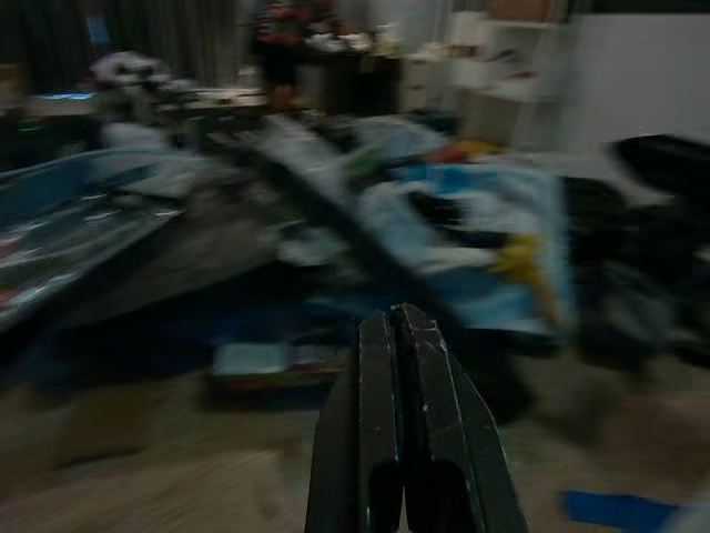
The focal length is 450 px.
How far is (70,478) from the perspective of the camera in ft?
0.70

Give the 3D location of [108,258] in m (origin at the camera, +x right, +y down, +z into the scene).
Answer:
(-0.161, -0.004, 0.285)

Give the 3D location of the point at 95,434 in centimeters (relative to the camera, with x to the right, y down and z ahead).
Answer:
(-13.8, 8.9, 23.3)

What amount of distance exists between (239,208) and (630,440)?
12.26 inches

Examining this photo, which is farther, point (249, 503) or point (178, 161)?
point (178, 161)

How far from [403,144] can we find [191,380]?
0.27m

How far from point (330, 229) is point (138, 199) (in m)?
0.16

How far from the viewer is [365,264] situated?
0.976ft

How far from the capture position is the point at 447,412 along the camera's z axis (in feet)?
0.23

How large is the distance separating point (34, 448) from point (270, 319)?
0.14 metres

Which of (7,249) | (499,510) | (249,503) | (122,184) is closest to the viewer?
(499,510)

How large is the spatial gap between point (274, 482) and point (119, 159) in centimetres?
28.4

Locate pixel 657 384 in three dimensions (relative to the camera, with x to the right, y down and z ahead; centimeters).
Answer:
(19.1, 7.8, 29.3)

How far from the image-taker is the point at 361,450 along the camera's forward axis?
2.61 inches

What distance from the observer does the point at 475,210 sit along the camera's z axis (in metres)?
0.37

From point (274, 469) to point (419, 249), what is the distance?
0.577 feet

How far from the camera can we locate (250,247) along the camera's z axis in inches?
12.22

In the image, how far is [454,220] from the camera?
1.156 ft

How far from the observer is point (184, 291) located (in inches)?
10.73

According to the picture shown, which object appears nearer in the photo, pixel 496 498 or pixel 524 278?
pixel 496 498

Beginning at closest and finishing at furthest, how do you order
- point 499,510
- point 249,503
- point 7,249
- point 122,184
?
1. point 499,510
2. point 249,503
3. point 7,249
4. point 122,184

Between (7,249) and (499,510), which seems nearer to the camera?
(499,510)

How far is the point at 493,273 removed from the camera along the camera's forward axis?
30.8 centimetres
